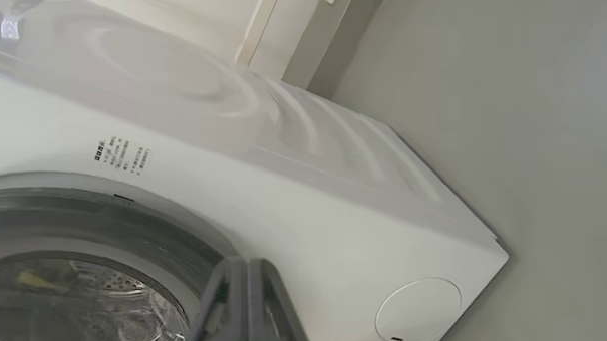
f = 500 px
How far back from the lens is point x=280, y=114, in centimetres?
62.9 cm
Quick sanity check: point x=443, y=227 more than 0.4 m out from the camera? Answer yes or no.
yes
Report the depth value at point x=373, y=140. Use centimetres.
72.1 cm
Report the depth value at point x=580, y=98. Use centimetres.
60.4 cm
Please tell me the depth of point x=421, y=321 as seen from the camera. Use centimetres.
60.6 cm
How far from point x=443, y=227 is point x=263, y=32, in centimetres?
76.3 cm
